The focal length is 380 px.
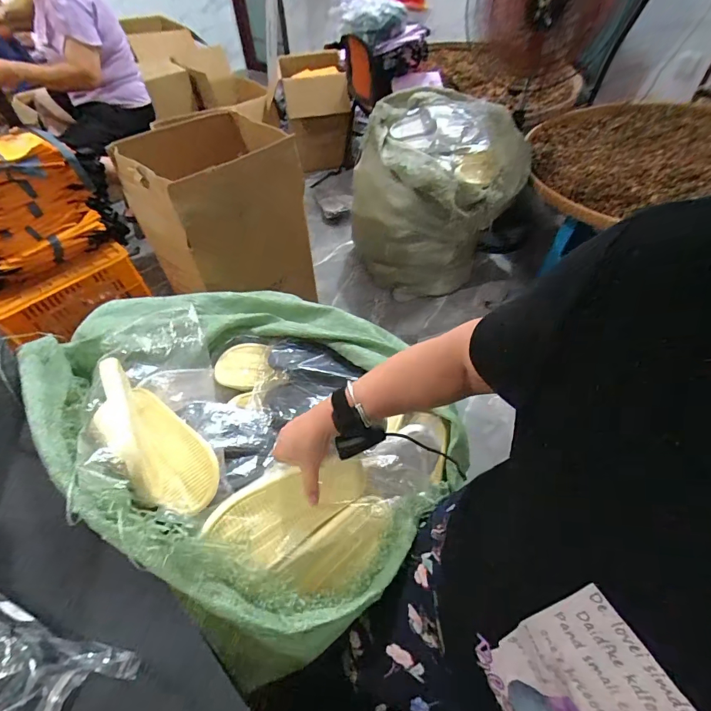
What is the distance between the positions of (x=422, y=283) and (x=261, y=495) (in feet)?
4.492

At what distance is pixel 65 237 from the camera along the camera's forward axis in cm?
125.2

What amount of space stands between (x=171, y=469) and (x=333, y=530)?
0.868ft

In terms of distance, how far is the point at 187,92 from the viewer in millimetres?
2282

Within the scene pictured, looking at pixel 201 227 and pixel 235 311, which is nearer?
pixel 235 311

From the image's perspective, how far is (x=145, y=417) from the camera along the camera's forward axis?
2.037ft

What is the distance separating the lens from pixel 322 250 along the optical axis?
1.907 m

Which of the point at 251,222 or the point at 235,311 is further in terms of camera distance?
the point at 251,222

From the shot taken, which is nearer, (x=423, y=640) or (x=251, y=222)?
(x=423, y=640)

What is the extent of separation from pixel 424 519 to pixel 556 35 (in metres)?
1.688

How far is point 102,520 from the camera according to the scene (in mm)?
386

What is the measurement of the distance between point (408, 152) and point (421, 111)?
207mm

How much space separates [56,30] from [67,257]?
2.784ft

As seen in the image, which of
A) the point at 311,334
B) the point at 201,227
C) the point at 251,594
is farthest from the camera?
the point at 201,227

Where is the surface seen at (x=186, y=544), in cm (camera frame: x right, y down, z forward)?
(-17.1, 19.1, 38.6)

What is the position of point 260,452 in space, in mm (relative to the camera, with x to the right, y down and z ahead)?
(-177, 179, 707)

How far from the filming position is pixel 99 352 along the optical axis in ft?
2.211

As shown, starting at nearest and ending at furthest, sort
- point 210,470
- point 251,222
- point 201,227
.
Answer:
point 210,470 < point 201,227 < point 251,222

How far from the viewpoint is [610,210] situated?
133.2 centimetres

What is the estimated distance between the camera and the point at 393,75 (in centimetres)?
185.4

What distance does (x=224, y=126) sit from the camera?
1.306m

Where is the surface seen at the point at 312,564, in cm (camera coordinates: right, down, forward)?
(-5.8, 28.6, 52.1)

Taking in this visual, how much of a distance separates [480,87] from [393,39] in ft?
1.739
